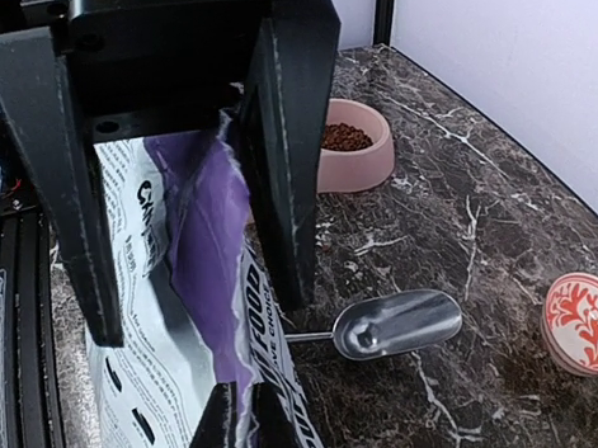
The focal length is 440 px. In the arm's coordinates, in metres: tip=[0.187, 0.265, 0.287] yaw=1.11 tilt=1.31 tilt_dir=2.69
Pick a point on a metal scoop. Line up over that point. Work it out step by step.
Metal scoop: at (404, 321)
Going straight down, the gripper lands: below the image
Offset right in the image ≈ 0.132 m
Offset up in the image ≈ 0.152 m
Image right, in the arm's axes = (cos(yaw), sin(yaw)) = (cos(1.11), sin(1.11)) = (0.445, 0.896)
Image up, in the arm's axes = (-sin(yaw), cos(yaw)) = (-0.896, 0.445)
Move = offset right × image right + offset up × image up = 0.132 × (0.445, 0.896) + 0.152 × (-0.896, 0.445) = (-0.077, 0.186) m
Target = tip + move = (0.187, 0.265) + (-0.077, 0.186) = (0.110, 0.451) m
Length of the move = √((-0.077)² + 0.186²) = 0.201 m
Already lined up (within 0.02 m)? 0.201 ≥ 0.02, so no
